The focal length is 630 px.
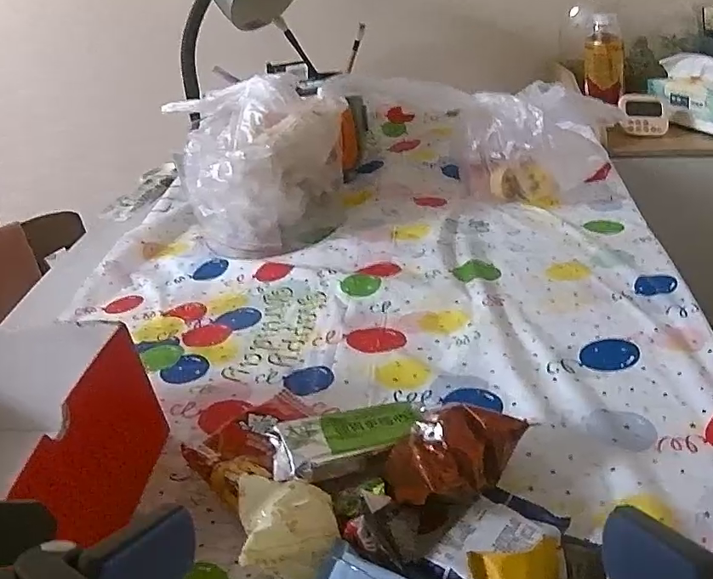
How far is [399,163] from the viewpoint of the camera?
926 millimetres

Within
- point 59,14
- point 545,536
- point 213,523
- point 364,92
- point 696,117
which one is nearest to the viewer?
point 545,536

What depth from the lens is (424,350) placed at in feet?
1.764

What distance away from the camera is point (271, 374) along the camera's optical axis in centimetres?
54.1

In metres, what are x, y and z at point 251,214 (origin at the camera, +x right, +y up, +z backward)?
(-0.121, 0.088, -0.727)

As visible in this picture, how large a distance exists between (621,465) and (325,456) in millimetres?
196

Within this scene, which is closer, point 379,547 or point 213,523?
point 379,547

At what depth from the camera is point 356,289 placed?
2.108 feet

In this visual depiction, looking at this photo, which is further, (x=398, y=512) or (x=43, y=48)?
(x=43, y=48)

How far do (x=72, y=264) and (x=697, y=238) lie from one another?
3.109 feet

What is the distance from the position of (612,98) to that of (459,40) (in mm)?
314

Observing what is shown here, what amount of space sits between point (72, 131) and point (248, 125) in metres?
0.738

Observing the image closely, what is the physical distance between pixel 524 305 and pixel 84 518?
414 millimetres

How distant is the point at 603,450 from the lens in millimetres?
401

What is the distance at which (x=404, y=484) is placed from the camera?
0.360m

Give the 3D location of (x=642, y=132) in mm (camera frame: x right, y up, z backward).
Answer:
(430, 251, -882)

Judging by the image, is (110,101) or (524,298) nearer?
(524,298)

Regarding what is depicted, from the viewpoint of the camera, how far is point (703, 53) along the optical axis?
955 mm

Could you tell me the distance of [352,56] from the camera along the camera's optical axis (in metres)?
1.113

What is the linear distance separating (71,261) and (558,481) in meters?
0.746

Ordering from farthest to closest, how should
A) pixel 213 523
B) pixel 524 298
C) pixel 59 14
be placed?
pixel 59 14 > pixel 524 298 > pixel 213 523

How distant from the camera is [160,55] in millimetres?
1148

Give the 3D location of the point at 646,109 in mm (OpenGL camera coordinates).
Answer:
(435, 287, -876)
